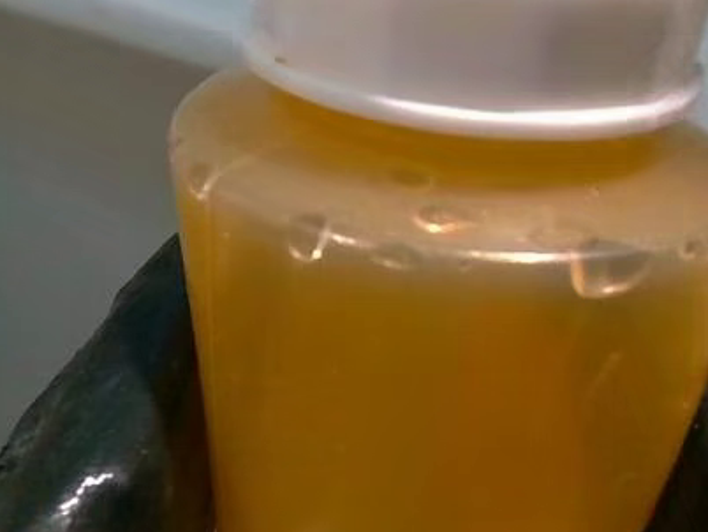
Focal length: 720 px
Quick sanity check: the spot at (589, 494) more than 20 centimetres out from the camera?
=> No.
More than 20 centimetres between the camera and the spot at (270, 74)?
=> No.
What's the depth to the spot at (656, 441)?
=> 6.2 centimetres.
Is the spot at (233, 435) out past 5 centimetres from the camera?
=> Yes.
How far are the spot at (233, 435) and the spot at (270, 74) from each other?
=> 3.3 centimetres.
